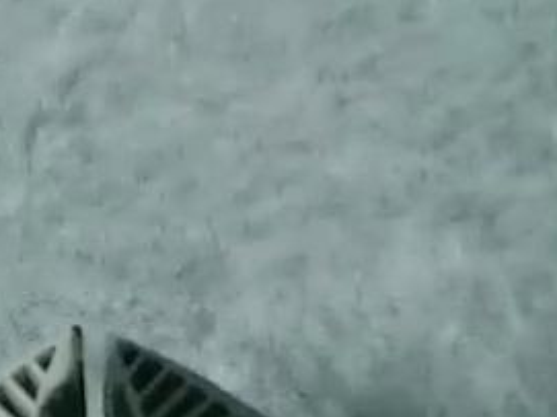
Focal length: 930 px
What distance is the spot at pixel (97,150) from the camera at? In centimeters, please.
Maybe 22.9 centimeters.
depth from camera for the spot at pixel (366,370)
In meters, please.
0.200 meters, roughly.
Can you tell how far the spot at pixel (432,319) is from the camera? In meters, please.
I'd estimate 0.205 meters.
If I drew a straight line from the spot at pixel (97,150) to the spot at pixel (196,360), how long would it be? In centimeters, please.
They're about 6.1 centimeters apart.
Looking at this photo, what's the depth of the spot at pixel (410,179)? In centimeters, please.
It's 22.1 centimeters away.
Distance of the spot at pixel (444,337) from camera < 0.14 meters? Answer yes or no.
no
